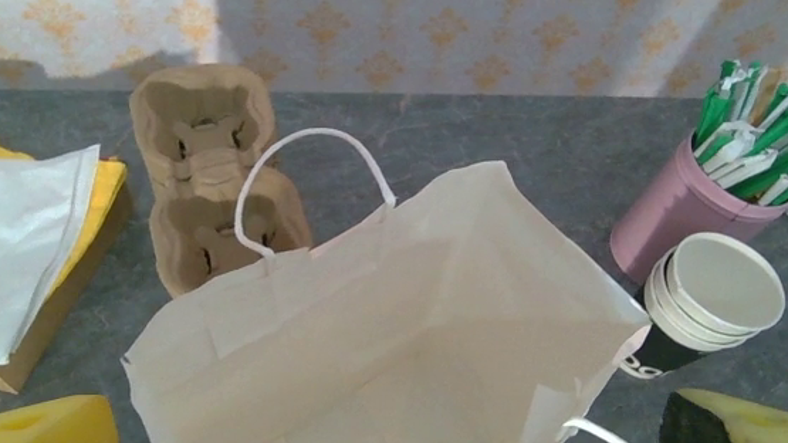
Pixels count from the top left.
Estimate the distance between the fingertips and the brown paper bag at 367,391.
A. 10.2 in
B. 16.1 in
B.
